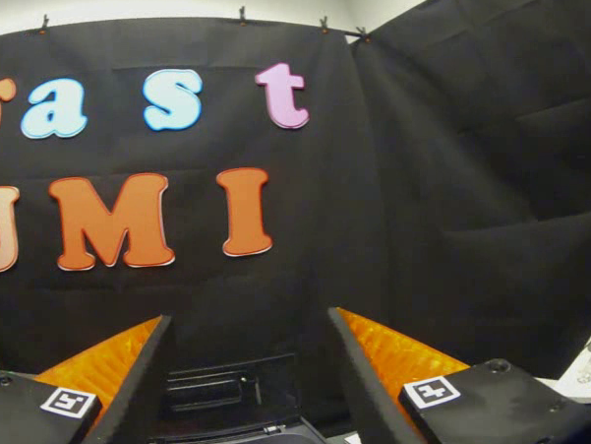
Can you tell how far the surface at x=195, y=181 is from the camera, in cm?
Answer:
I'd estimate 102.5 centimeters.
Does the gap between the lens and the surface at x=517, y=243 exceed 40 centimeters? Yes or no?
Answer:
yes
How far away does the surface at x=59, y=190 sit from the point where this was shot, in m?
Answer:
Roughly 0.840 meters from the viewpoint.
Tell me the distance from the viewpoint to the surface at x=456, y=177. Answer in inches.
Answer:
41.8 inches or so.
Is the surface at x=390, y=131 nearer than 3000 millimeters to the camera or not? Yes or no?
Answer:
yes
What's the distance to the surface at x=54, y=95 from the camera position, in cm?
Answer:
Close to 85.2 centimeters.
